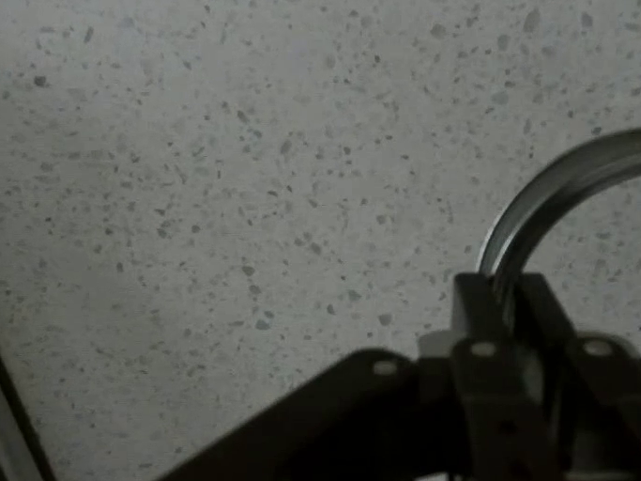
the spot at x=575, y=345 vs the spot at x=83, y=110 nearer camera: the spot at x=575, y=345
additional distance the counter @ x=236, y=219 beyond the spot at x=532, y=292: 0.09 metres
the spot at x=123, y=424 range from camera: 0.26 metres
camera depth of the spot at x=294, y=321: 0.25 metres
